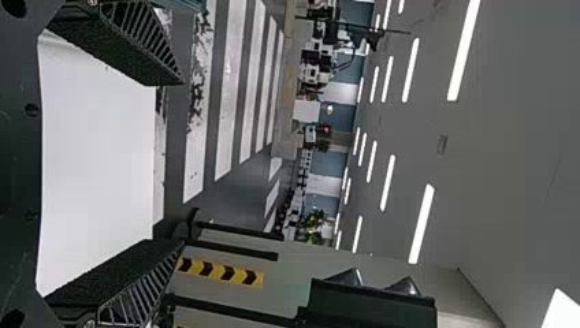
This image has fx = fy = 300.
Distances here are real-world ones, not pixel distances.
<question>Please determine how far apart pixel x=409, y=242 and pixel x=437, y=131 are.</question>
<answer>1.7 m</answer>
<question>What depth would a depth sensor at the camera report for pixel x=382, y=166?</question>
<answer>Approximately 7.3 m.</answer>
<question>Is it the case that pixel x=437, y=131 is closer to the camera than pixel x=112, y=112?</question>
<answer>no</answer>
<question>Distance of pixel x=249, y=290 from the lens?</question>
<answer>Looks like 2.5 m.</answer>
